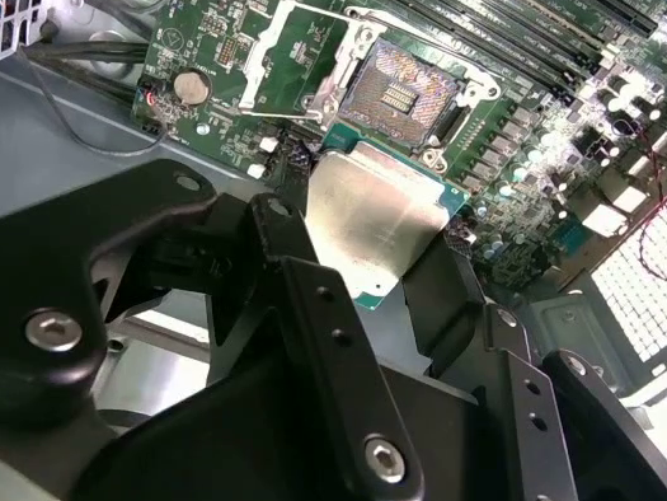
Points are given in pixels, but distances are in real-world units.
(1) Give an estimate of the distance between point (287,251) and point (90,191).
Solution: Approximately 38 mm.
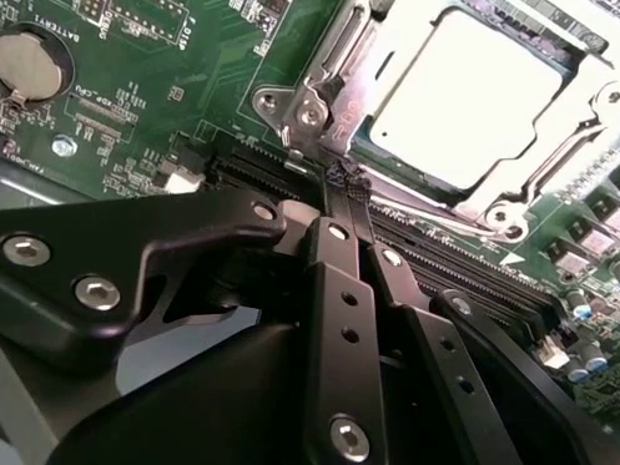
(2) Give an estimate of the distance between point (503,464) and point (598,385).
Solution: Approximately 181 mm.
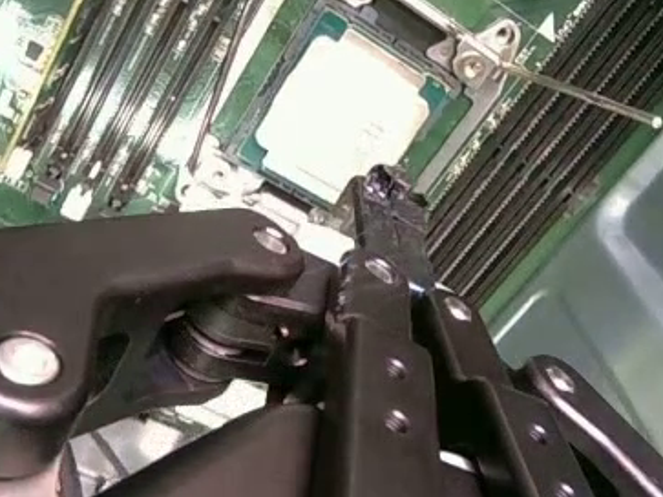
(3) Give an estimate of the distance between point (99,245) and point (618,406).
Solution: Approximately 157 mm.
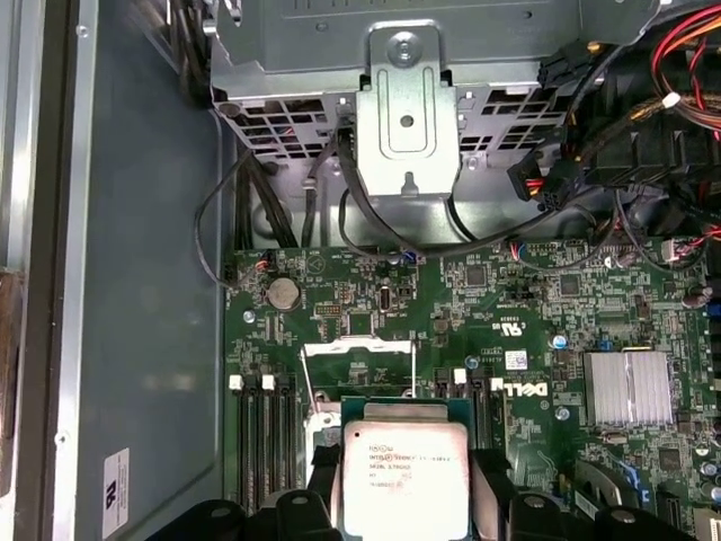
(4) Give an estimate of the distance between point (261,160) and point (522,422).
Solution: Approximately 239 mm.
